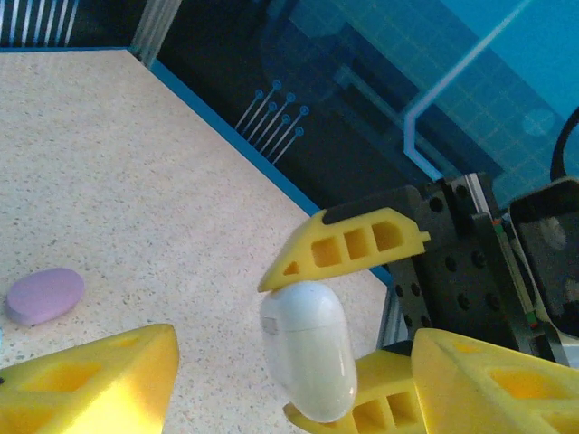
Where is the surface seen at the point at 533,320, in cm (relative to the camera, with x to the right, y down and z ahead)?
(9.0, 3.8, 12.9)

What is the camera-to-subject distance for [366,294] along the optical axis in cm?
65.2

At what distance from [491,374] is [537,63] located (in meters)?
0.635

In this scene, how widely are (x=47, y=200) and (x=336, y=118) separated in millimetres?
491

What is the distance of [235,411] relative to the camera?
367 mm

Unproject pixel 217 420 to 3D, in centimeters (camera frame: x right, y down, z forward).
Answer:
(-7.2, 20.5, 35.0)

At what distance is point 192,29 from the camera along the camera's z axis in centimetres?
70.0

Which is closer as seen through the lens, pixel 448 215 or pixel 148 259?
pixel 448 215

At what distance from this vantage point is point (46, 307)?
30.0 cm

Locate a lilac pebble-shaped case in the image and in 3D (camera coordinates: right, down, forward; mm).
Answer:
[45, 295], at (-214, 69, 305)

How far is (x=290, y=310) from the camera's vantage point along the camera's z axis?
4.30 inches

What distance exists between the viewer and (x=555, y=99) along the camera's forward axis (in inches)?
21.41

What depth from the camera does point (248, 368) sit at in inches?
16.05

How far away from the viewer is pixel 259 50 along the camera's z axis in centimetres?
67.2

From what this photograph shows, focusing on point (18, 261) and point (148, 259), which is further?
point (148, 259)

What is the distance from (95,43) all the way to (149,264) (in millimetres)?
478

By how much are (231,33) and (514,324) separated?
0.706 m

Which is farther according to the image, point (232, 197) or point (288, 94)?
point (288, 94)
